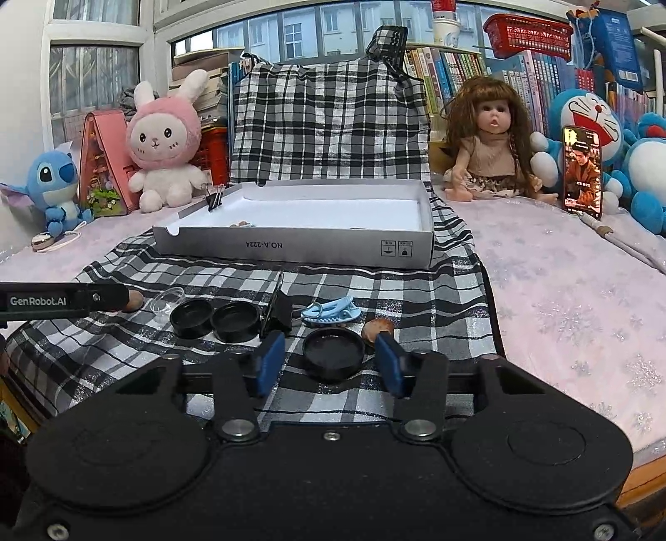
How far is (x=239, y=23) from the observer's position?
754 millimetres

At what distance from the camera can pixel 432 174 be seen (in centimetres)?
55.4

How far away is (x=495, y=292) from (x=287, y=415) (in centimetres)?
18.0

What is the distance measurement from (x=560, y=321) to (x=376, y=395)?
0.150 metres

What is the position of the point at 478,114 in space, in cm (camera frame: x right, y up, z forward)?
(24.7, 24.7, 43.6)

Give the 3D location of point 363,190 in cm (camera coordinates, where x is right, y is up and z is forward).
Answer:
(4.8, 10.8, 45.8)

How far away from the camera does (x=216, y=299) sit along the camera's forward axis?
0.228 meters

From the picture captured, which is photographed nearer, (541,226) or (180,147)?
(541,226)

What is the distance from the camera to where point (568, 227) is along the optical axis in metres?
0.336

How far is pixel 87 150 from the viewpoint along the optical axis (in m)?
0.502

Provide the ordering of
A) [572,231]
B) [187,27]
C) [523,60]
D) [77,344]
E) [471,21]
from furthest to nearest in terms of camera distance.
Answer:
[187,27] → [471,21] → [523,60] → [572,231] → [77,344]

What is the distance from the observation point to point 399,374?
3.64 inches

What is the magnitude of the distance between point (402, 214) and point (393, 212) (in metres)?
0.015

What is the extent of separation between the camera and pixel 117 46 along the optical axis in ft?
1.977

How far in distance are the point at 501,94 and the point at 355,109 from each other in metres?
0.272

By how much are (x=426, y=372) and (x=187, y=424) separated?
6.2 cm

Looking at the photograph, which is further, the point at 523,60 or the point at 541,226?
the point at 523,60

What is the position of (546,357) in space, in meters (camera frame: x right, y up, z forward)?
(0.131, -0.058, 0.150)

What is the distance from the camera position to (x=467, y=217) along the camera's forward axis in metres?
0.383

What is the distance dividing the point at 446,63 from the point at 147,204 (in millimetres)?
682

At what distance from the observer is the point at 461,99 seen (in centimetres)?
44.0

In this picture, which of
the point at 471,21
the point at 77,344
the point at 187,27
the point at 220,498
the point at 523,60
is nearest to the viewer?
the point at 220,498
